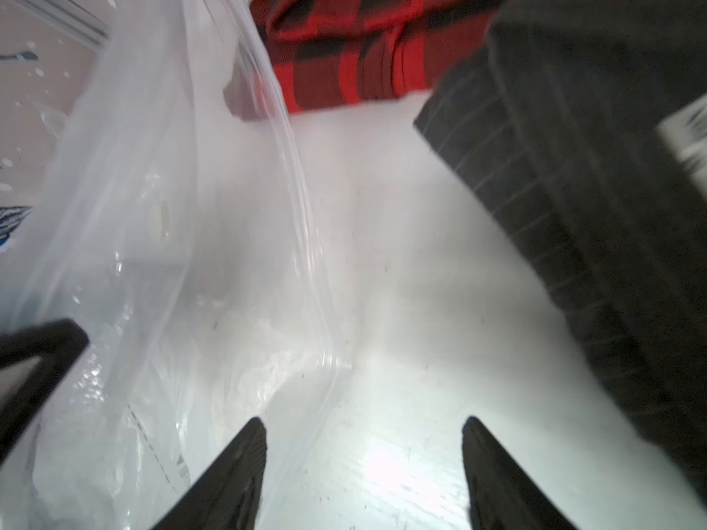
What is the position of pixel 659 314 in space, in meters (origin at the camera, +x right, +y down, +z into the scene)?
(0.100, 0.015, 0.096)

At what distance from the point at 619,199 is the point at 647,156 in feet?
0.045

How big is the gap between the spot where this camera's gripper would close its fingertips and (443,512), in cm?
8.3

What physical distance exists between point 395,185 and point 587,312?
0.108 meters

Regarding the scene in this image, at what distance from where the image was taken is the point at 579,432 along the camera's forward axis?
0.117 metres

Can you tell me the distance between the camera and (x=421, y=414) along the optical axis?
0.493 feet

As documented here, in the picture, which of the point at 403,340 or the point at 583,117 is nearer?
the point at 583,117

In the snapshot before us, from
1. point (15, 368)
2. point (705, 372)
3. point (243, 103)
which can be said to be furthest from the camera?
point (243, 103)

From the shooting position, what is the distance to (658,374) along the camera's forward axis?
0.305 feet

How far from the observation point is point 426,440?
147 millimetres

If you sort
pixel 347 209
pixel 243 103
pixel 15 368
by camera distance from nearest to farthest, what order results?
pixel 15 368, pixel 347 209, pixel 243 103

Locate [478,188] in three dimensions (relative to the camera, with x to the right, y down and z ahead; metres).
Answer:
(0.052, -0.030, 0.123)

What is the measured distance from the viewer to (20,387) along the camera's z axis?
12.4 centimetres

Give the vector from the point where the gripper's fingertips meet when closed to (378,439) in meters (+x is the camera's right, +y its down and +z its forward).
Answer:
(0.012, 0.038, 0.065)

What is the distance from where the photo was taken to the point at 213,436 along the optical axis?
235 millimetres

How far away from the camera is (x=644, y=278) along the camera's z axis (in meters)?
0.097

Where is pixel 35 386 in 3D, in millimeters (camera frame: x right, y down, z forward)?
(-132, 47, 125)

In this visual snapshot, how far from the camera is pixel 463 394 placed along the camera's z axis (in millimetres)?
141

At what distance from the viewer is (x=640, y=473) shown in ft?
0.350

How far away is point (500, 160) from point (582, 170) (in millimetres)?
27

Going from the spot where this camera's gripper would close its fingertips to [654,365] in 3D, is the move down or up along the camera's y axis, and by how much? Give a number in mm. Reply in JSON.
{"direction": "up", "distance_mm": 20}

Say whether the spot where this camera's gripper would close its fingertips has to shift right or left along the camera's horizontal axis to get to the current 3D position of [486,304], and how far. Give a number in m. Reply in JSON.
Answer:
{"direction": "right", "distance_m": 0.061}

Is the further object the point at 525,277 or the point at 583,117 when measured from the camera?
the point at 525,277

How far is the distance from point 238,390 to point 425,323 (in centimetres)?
15.4

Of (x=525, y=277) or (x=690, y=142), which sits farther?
(x=525, y=277)

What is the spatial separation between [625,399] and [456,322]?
0.065 meters

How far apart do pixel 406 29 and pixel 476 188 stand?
0.326 ft
